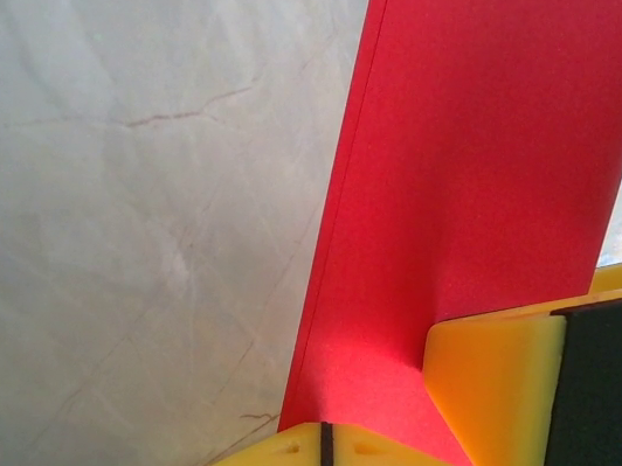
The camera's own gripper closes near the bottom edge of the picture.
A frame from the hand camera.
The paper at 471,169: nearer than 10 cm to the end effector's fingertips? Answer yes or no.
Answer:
Yes
